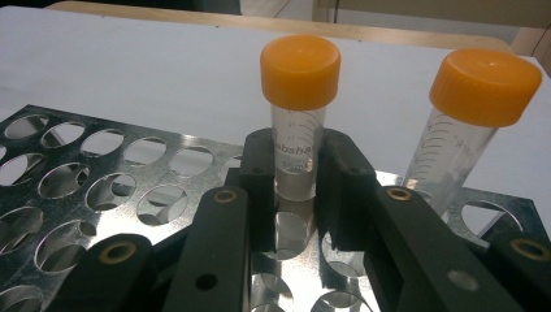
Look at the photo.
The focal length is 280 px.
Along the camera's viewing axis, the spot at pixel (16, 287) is 86 millimeters out.
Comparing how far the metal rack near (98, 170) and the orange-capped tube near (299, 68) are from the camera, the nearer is the orange-capped tube.
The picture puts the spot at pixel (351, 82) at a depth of 299 millimeters.
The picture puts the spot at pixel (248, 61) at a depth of 335 millimeters.
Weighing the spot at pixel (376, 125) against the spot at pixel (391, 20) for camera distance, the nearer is the spot at pixel (376, 125).
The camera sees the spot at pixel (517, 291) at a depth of 54 millimeters.
